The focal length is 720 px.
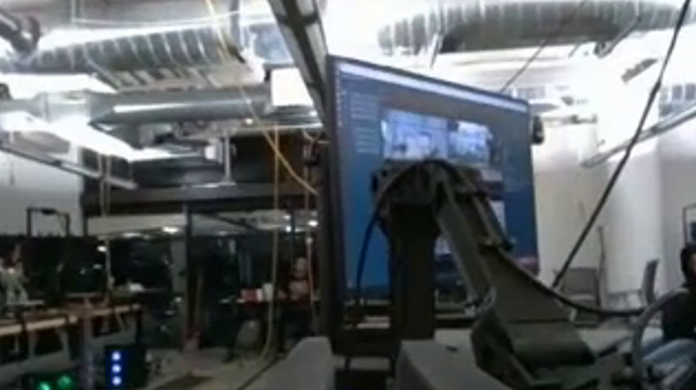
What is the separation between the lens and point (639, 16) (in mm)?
4611

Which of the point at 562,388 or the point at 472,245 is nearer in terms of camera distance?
the point at 562,388

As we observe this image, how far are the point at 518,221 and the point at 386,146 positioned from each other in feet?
1.64

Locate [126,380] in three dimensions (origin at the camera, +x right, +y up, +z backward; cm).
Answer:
(-179.9, -150.1, -558.6)

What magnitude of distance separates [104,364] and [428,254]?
212.88 inches

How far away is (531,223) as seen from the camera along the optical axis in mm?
1705

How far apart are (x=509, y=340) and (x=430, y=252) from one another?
22.7 cm

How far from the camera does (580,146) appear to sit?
5.53 metres

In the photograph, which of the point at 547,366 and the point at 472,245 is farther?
the point at 472,245

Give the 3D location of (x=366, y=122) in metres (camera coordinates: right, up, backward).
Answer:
(0.030, 0.126, -1.270)

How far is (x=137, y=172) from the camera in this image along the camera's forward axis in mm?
5888

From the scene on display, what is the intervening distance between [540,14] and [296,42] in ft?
5.70

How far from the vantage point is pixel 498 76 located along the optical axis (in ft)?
17.43

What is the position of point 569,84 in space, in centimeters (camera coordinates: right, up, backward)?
(163.3, 81.1, -550.8)

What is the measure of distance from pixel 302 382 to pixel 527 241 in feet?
5.40

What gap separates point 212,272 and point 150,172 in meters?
0.98

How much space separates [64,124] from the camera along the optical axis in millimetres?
5561

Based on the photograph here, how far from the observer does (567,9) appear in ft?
14.88

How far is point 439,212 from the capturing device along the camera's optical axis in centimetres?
66.3

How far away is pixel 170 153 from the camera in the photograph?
5830 mm
